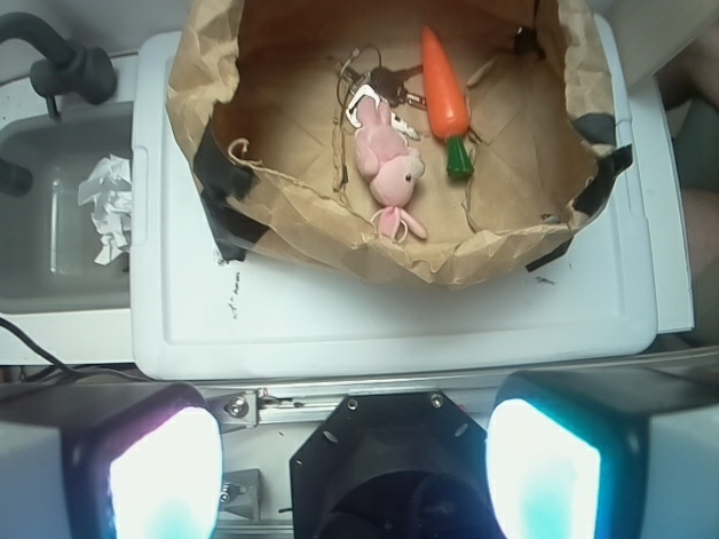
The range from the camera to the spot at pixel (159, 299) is 28.4 cm.
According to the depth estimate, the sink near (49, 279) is 32.3 cm from the camera.
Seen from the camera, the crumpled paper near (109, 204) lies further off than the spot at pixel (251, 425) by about 4.2 cm.
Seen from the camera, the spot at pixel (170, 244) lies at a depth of 29.0 cm.
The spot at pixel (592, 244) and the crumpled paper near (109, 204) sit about 39.9 cm from each other.
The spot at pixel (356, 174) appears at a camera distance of 28.9 cm.
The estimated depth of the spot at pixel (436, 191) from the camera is 29.3 cm.
